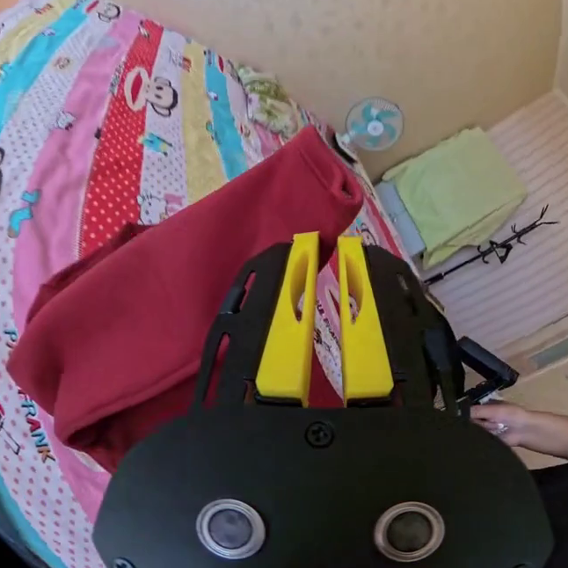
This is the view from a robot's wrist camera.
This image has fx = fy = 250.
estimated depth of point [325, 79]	110 cm
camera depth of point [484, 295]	202 cm
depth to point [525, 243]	166 cm
